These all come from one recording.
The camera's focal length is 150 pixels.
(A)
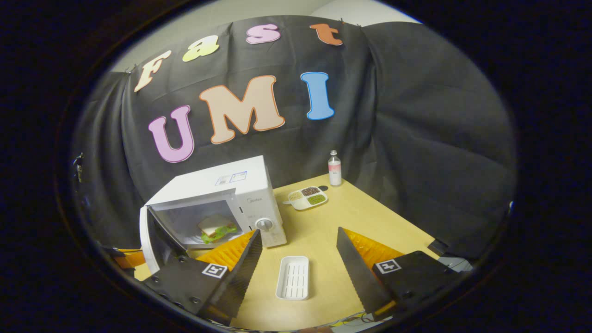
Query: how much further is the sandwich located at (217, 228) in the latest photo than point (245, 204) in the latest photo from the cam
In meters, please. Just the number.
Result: 0.076
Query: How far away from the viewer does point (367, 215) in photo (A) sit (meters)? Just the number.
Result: 0.470
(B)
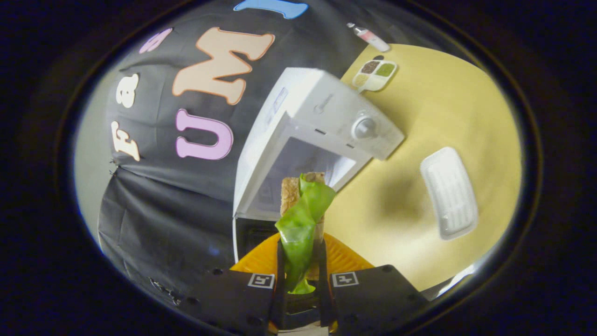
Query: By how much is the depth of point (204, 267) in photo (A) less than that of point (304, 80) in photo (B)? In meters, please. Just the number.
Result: 0.116
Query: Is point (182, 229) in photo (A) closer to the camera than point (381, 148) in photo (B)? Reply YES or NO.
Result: NO
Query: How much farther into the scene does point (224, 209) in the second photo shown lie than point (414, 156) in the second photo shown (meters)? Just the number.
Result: 0.629
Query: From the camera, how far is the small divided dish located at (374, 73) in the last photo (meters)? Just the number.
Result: 0.332
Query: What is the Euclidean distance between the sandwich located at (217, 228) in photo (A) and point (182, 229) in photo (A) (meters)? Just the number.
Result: 0.191
